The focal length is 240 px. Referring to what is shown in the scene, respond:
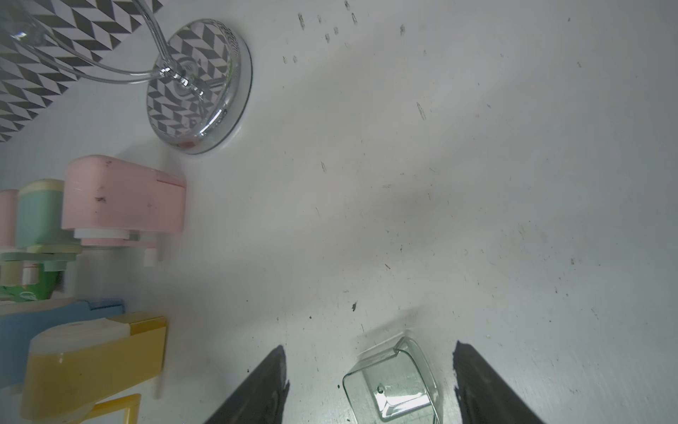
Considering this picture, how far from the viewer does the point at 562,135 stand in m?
0.17

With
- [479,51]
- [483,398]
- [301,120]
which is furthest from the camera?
[301,120]

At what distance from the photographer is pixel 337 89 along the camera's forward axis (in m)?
0.23

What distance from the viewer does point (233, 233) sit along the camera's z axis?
0.807 ft

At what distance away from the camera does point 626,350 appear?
14.3 cm

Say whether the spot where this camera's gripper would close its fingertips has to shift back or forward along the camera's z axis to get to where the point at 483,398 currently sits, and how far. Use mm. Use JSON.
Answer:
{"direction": "back", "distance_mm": 26}

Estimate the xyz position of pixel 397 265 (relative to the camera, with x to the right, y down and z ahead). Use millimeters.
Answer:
(39, 36, 191)

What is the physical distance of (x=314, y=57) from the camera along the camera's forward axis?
0.802 ft

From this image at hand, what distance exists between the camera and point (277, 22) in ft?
0.88

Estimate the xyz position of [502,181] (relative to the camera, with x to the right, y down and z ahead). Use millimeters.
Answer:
(114, -25, 177)

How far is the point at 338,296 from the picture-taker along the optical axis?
203mm

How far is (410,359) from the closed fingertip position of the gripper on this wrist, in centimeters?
10.6

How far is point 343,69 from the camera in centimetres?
23.2

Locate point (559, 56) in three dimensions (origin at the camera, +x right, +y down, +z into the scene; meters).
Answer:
(0.157, -0.112, 0.177)

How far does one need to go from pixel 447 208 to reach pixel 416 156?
4.8 centimetres

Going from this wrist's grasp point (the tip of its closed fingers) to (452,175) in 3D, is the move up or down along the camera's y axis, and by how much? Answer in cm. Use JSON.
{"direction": "up", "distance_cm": 8.1}

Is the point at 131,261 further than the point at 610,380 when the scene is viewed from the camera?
Yes

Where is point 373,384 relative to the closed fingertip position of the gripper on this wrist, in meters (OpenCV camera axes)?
(0.014, 0.070, 0.089)

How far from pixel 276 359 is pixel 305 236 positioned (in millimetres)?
140

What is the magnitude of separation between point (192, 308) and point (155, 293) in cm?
5.8

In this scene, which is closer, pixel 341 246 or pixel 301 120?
pixel 341 246

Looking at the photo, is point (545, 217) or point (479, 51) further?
point (479, 51)

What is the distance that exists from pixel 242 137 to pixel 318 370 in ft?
0.75

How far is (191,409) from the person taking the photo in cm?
23.3

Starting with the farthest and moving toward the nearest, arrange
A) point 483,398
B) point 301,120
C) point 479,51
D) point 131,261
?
point 131,261, point 301,120, point 479,51, point 483,398

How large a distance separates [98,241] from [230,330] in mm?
147

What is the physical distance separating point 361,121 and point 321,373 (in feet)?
0.68
